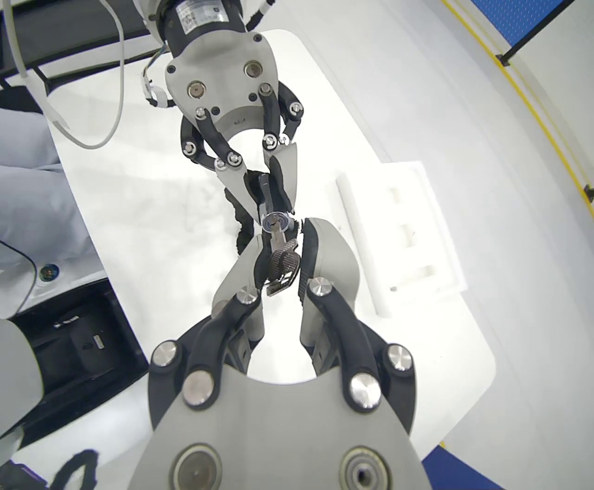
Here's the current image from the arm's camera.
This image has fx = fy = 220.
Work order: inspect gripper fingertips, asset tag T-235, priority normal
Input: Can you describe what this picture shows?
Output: Two grey and black robotic grippers face each other above a white table, holding small metallic items between their fingertips, with a white tray-like piece lying to the right.
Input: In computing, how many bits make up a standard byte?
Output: Eight bits
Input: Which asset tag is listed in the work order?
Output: The asset tag listed is T-235.
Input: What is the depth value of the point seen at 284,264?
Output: 4.8 inches
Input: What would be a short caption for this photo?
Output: Two robot grippers meeting over a white table
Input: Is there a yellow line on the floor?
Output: Yes, a yellow line runs along the floor at the upper right.
